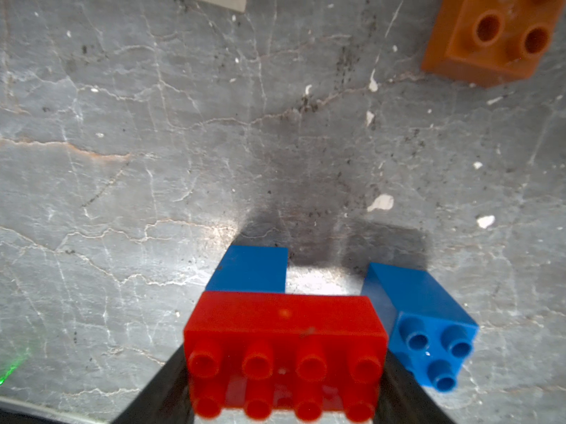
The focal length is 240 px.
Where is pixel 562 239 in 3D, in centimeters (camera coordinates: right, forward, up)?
(13.9, 11.6, -1.3)

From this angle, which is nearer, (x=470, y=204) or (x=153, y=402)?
(x=153, y=402)

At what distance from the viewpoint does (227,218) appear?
12.5cm

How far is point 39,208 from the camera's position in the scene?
0.131 metres

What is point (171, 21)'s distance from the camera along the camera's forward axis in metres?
0.102

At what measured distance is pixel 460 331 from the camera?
8.9 cm

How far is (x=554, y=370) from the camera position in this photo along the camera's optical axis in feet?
0.451

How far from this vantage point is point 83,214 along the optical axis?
130 millimetres

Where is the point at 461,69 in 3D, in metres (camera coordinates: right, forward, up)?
(0.068, 0.090, 0.050)

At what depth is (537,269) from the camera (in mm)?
121

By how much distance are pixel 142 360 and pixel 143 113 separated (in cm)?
14.2

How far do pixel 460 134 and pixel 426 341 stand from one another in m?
0.084

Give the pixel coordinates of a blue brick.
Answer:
(253, 270)

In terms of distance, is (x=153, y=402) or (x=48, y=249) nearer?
(x=153, y=402)

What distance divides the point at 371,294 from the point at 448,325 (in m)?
0.033

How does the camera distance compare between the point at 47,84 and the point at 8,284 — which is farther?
the point at 8,284

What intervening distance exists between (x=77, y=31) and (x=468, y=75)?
165 mm

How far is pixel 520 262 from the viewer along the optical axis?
0.397 feet

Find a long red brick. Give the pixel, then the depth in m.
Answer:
(286, 349), 0.076 m
